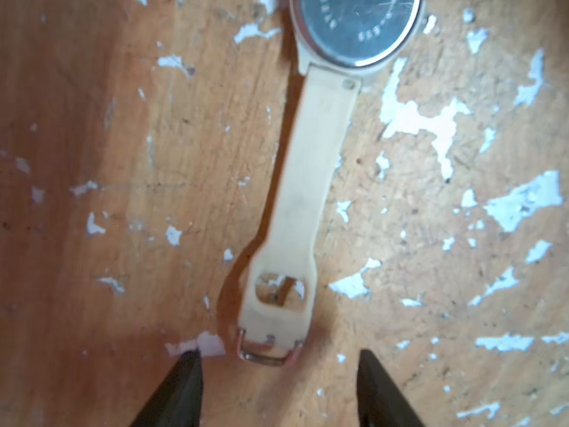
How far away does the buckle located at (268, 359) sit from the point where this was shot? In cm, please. 11.2 centimetres from the camera.
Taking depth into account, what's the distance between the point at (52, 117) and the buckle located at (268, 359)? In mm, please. Around 93 millimetres.
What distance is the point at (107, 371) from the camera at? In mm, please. It's about 111 millimetres away.
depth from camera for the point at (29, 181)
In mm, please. 89 millimetres, roughly.
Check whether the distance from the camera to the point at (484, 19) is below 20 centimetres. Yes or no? yes
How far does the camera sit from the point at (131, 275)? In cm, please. 10.0 centimetres.
